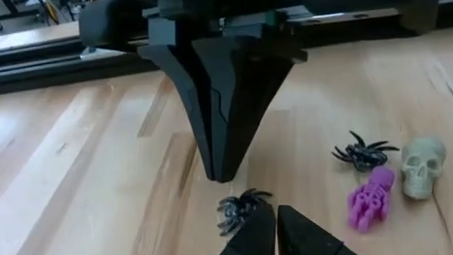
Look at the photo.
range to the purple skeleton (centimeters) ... 14.5
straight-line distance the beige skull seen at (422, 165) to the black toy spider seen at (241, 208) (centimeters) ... 9.0
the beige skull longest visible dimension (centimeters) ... 3.0
